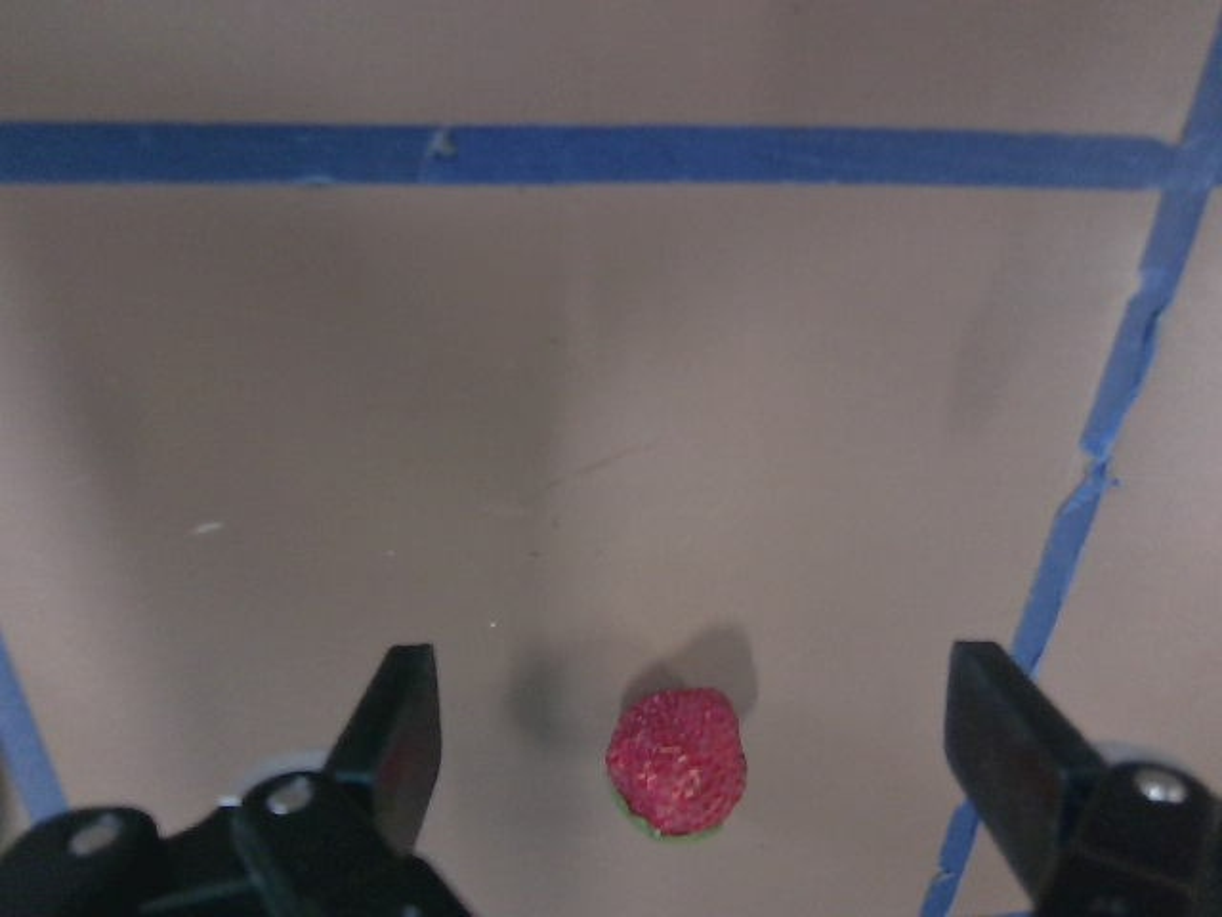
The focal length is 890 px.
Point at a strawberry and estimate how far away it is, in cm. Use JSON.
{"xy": [676, 763], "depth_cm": 19.1}
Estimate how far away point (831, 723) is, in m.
0.227
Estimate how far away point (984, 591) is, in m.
0.211
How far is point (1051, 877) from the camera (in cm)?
8.0
